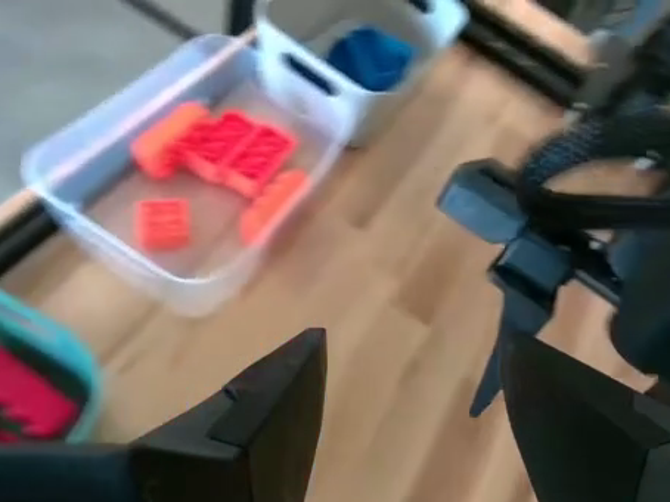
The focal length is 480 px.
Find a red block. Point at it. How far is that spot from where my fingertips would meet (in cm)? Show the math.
Where the fingertips would meet: pixel (422, 354), depth ≈ 11.0 cm
Red block: pixel (163, 214), depth ≈ 35.7 cm
Ahead = object depth - fingertip depth = 35.7 - 11.0 = 24.7 cm
Right of the fingertips ≈ -17.1 cm
Down from the fingertips ≈ -6.1 cm
Total distance = √(ahead² + right² + down²) = √(24.7² + (-17.1)² + (-6.1)²) = 30.7 cm
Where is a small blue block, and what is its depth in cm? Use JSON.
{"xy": [369, 53], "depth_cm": 48.1}
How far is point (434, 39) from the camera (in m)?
0.522
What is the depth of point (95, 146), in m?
0.333
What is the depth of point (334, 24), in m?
0.536
